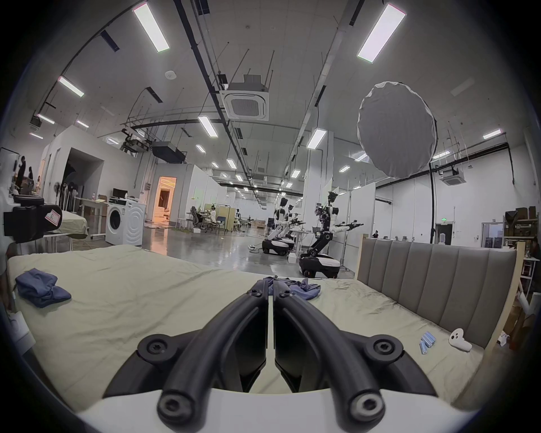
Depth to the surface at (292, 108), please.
5.13m
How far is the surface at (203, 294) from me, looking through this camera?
0.62m
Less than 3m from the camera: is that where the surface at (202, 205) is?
no
